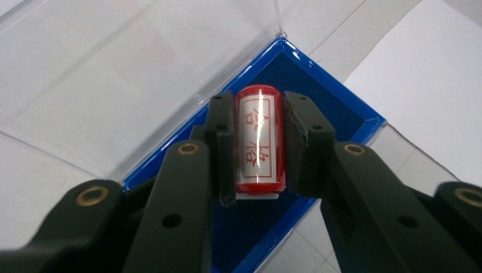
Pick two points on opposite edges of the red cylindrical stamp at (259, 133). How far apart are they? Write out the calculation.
True span ≈ 4.7 cm
Opposite edges: (259, 85), (261, 193)
Span in pixels = √((261 - 259)² + (193 - 85)²) = 108 px
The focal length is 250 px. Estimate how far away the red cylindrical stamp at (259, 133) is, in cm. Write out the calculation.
Depth = focal length · true span / span in pixels = 250 · 4.7 / 108 = 10.9 cm
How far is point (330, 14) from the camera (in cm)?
17.9
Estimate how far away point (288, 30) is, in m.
0.176
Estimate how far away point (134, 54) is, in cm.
17.2
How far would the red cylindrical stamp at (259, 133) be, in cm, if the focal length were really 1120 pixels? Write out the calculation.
Depth = focal length · true span / span in pixels = 1120 · 4.7 / 108 = 48.7 cm
